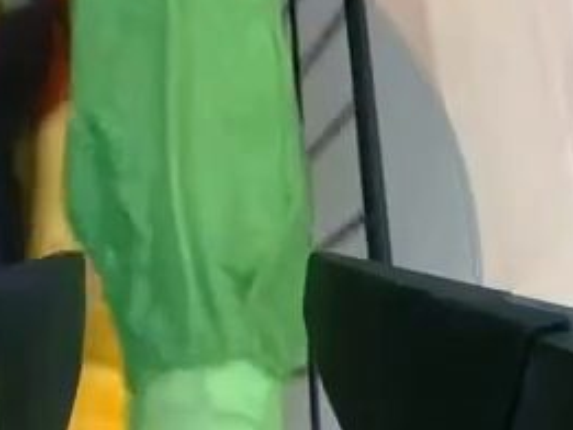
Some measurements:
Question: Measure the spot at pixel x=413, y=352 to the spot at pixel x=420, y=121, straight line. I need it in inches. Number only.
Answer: 10.6

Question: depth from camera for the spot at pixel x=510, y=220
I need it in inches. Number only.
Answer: 12.9

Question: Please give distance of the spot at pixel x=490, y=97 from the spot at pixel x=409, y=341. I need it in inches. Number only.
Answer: 11.5

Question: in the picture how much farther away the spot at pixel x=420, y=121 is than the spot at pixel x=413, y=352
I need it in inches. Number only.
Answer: 10.2

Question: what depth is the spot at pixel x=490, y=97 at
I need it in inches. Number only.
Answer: 14.1

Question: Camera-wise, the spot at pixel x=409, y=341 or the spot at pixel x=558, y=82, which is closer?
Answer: spot at pixel x=409, y=341

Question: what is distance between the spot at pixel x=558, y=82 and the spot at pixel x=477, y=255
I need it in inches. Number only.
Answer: 4.2

